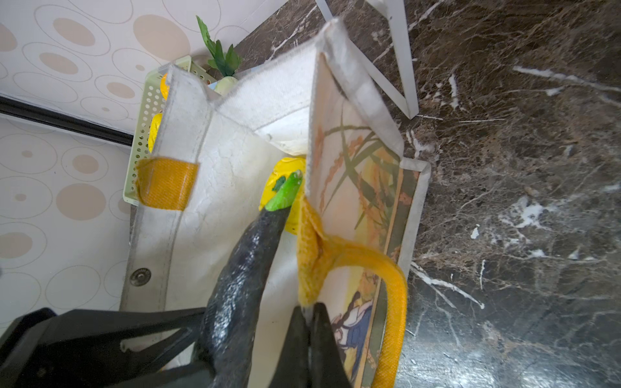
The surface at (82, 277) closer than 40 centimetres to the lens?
No
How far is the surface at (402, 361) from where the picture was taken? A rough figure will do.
25 centimetres
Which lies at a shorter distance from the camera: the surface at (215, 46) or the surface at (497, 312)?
The surface at (497, 312)
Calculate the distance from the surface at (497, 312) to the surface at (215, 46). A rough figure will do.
47 centimetres
